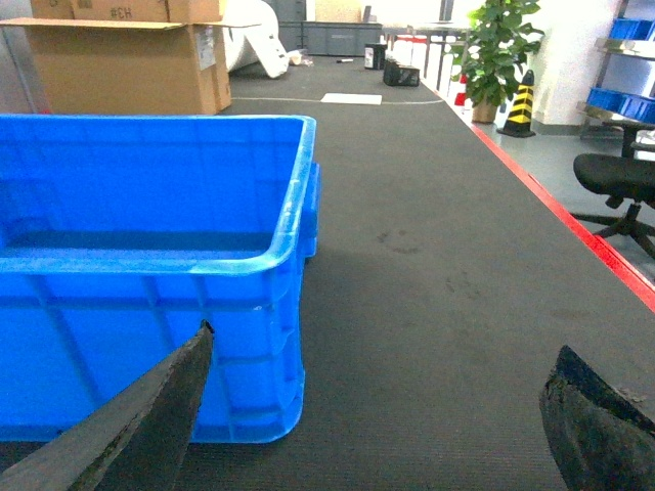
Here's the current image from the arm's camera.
I want to know how far the point at 403,410 is from the point at 362,228.
A. 23.4cm B. 33.2cm C. 16.5cm
B.
For this image, determine the depth of the point at 252,296.
A. 44.9cm B. 24.2cm C. 154.4cm D. 83.3cm
B.
Camera-to-point at 499,474 range?
A. 17.1cm B. 30.2cm
B.
What distance is the point at 362,228 from the camera at?
A. 29.4cm B. 13.7cm C. 62.9cm D. 6.4cm
C.
For this image, determine the depth of the point at 316,405.
A. 17.5cm B. 8.8cm C. 34.8cm
C.
How far away does the point at 100,350 sit from the point where this was shot?
A. 17.2cm B. 25.9cm
B.
